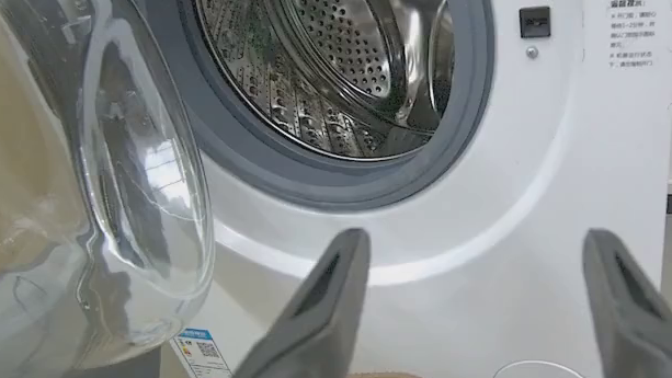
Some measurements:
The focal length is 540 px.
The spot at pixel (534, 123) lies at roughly 0.413 m from the camera.
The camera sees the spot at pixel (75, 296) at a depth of 0.310 m.
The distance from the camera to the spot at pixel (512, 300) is 0.491 m.
